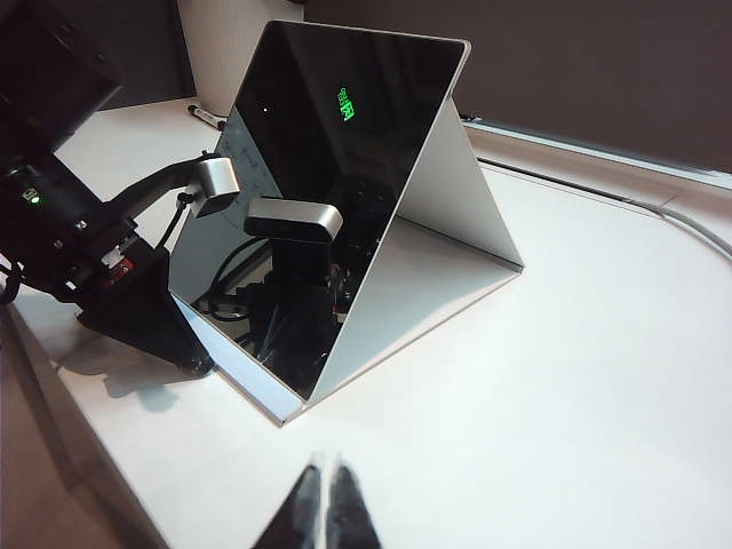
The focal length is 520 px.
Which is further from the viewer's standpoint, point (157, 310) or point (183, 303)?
point (183, 303)

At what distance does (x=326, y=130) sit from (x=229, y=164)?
0.225 ft

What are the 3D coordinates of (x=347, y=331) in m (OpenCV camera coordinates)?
(-0.020, 0.043, 0.389)

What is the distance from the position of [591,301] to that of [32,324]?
17.27 inches

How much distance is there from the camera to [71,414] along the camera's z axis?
330 mm

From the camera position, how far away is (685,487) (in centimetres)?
27.5

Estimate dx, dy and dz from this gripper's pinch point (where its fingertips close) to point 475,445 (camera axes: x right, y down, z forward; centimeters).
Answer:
(6.7, 5.3, 18.7)

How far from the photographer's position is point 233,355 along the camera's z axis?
36.5cm

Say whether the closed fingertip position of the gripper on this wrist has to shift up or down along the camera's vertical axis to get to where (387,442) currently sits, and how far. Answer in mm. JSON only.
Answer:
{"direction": "down", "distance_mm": 52}

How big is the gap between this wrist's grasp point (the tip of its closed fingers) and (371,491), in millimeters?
174

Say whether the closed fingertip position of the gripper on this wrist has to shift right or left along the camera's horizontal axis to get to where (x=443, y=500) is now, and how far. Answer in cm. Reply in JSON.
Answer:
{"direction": "right", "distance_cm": 4.5}

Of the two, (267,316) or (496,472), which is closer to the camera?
(496,472)

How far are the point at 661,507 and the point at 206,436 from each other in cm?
24.6

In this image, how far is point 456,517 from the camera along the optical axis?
259 mm

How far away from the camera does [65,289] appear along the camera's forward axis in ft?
0.992

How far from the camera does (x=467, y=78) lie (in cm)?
87.6

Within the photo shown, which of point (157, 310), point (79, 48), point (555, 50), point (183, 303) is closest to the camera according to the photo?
point (79, 48)

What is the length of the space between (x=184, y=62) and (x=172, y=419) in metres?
0.938

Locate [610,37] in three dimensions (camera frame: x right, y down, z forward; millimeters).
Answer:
(310, -311, 686)

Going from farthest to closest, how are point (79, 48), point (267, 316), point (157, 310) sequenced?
point (267, 316) → point (157, 310) → point (79, 48)

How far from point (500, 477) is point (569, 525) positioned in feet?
0.128

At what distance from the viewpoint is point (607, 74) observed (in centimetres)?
71.0

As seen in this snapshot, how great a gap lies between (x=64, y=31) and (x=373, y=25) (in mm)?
791

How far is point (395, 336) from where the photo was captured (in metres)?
0.385

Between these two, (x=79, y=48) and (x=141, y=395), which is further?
(x=141, y=395)

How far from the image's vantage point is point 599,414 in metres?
0.319

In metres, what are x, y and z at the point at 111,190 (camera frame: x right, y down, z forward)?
(-0.317, -0.102, 0.634)
